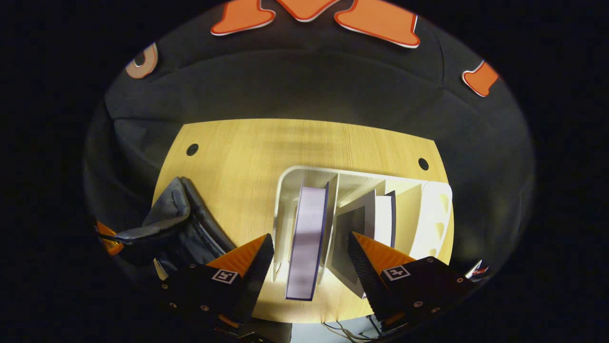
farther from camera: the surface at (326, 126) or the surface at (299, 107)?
the surface at (326, 126)
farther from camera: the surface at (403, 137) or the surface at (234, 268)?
the surface at (403, 137)
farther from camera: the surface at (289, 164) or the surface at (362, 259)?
the surface at (289, 164)
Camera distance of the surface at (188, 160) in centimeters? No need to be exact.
43 cm
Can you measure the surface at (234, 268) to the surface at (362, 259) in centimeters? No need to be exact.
10 cm
